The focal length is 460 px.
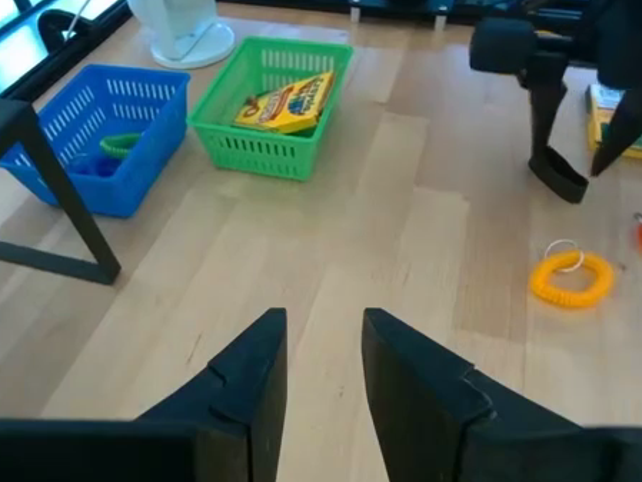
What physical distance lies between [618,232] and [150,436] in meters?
0.421

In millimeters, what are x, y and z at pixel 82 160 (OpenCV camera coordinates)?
(-226, -76, 421)

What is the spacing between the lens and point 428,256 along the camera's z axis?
14.15 inches

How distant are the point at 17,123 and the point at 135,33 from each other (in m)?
0.441

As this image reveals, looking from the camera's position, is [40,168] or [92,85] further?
[92,85]

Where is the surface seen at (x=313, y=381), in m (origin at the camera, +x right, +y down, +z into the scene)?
(-0.005, 0.089, 0.293)

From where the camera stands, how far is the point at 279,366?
7.9 cm

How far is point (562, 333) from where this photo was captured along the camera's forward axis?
0.318m

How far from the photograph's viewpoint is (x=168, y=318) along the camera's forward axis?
12.63 inches

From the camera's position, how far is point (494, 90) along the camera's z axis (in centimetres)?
50.6

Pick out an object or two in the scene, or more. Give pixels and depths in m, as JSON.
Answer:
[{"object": "blue basket", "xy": [105, 138], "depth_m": 0.406}]

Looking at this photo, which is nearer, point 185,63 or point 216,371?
point 216,371

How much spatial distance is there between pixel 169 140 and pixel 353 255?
20.2 cm

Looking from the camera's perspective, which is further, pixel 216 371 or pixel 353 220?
pixel 353 220

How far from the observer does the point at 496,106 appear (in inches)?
19.22

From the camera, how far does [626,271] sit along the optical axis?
13.89 inches

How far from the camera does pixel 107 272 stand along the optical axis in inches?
12.95

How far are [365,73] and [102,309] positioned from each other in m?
0.377
